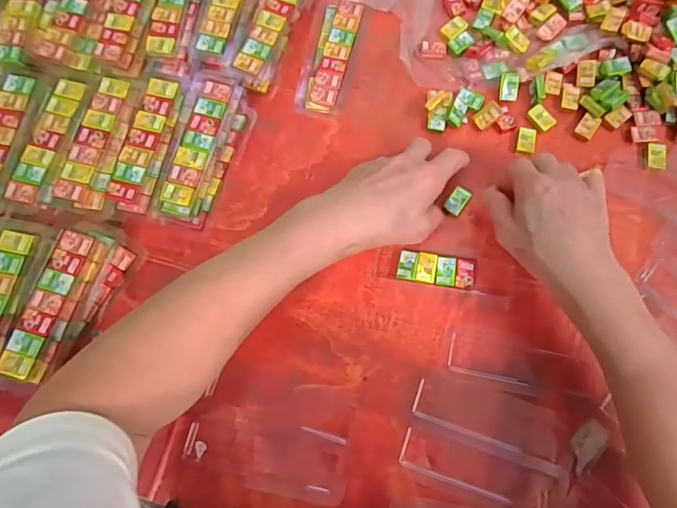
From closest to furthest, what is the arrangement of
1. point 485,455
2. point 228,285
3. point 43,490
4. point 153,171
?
point 43,490 → point 228,285 → point 485,455 → point 153,171

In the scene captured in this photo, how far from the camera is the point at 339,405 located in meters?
0.374

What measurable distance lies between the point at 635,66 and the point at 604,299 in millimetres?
270

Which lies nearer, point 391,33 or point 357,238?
point 357,238

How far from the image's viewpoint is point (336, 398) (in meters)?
0.376

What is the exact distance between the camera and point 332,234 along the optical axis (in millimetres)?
302

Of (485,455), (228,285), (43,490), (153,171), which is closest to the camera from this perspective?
(43,490)

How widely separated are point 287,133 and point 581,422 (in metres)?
0.371

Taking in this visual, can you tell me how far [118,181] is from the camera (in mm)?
404

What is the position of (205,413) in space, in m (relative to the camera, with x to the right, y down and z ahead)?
(-0.108, 0.132, 0.382)

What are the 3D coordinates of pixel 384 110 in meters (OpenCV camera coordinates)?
(0.048, -0.142, 0.439)

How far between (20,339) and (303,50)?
14.10 inches

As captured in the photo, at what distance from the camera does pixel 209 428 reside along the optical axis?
380 mm

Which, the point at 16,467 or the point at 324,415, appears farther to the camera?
the point at 324,415

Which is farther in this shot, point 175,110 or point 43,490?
point 175,110

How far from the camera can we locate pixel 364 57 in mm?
453

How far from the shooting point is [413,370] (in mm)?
374

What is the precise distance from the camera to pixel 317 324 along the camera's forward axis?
392 millimetres

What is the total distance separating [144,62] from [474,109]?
328 mm

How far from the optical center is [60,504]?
21.7 cm

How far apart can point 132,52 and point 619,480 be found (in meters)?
0.573

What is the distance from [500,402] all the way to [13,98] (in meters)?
0.510

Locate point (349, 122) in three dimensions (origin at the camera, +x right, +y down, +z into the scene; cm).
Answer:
(1.3, -13.0, 43.9)
